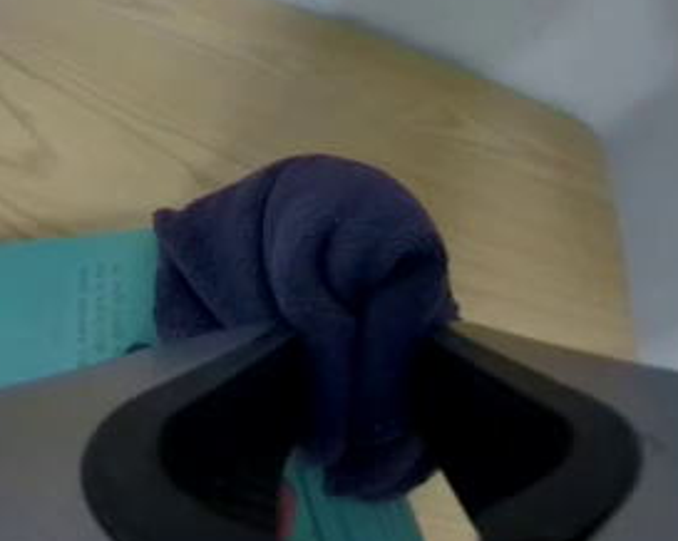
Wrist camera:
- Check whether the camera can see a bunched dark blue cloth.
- yes
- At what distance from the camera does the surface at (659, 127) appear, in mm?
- 283 millimeters
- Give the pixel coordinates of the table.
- (60, 100)
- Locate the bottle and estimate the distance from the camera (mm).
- I can't find the bottle in this picture.
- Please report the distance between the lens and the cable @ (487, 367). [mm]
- I don't see a cable.
